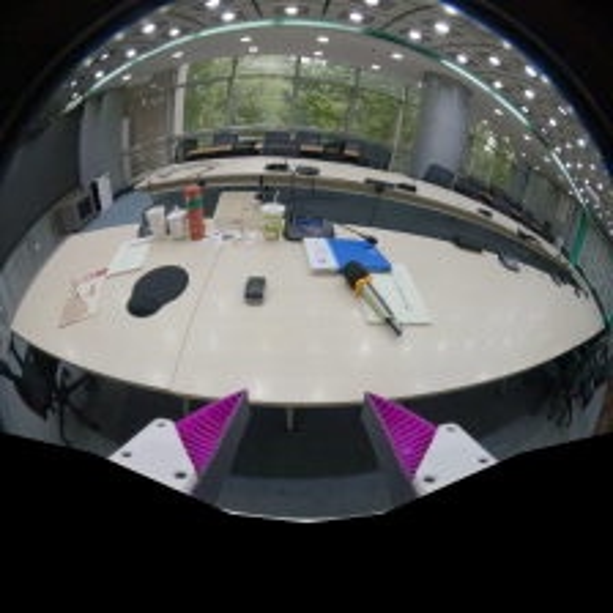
hey which is further back, the point at (294, 250) or the point at (420, 225)
Format: JSON
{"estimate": "point at (420, 225)"}

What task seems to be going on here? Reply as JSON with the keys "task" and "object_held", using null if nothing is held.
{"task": "picking up or rearranging items on a table", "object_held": null}

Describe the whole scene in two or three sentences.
A gripper with purple ridged pads is held open in front of a light wooden table in a large meeting room. On the table are a microphone, a blue and white book or box, papers, a black mouse pad, a small dark mouse and a group of containers. Behind it are more tables and dark chairs, a round column and tall windows with green trees outside, under a ceiling dotted with lights.

Okay, the desk near (275, 343) versus the mouse near (255, 288): which one's closer to the camera? Format: JSON
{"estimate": "desk"}

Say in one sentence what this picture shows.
A fisheye view from an open two-fingered gripper facing a pale conference table with a microphone, a black mouse pad and other small items on it.

